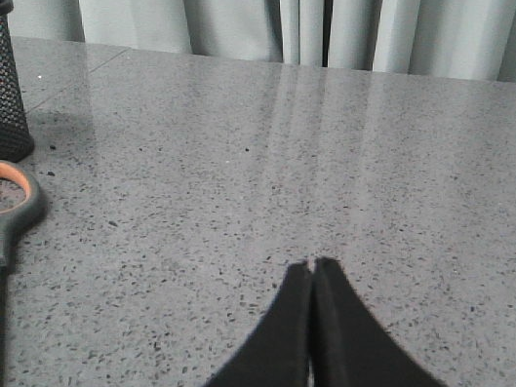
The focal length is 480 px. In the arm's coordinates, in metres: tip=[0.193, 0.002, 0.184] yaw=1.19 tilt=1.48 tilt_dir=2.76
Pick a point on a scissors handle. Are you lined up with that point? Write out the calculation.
Scissors handle: at (19, 208)
Where the gripper would land, going straight down: below the picture
Offset right in the picture ≈ -0.151 m
Offset up in the picture ≈ 0.128 m
Picture right, in the arm's axes = (cos(yaw), sin(yaw)) = (cos(1.19), sin(1.19)) = (0.372, 0.928)
Picture up, in the arm's axes = (-sin(yaw), cos(yaw)) = (-0.928, 0.372)
Move = offset right × picture right + offset up × picture up = -0.151 × (0.372, 0.928) + 0.128 × (-0.928, 0.372) = (-0.175, -0.093) m
Goal = tip + move = (0.193, 0.002) + (-0.175, -0.093) = (0.018, -0.091) m
Length of the move = √((-0.175)² + (-0.093)²) = 0.198 m
Lined up (within 0.02 m)? 0.198 ≥ 0.02, so no
